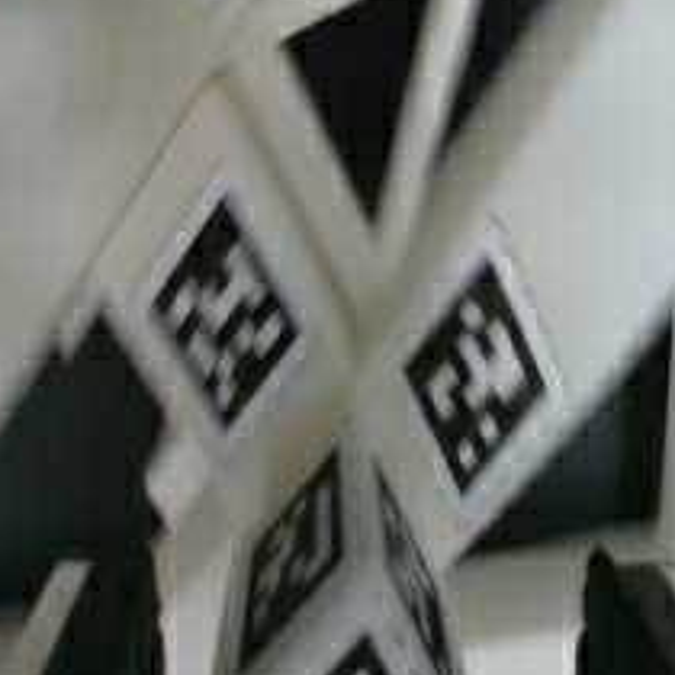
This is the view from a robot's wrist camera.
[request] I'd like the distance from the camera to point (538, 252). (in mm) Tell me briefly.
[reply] Point (538, 252) is at a depth of 93 mm.
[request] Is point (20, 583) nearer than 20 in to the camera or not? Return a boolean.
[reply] True
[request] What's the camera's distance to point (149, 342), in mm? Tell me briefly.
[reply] Seen from the camera, point (149, 342) lies at a depth of 98 mm.
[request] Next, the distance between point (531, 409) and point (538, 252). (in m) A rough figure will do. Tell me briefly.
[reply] Point (531, 409) and point (538, 252) are 0.02 m apart.
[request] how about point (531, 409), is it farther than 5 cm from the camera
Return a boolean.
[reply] True
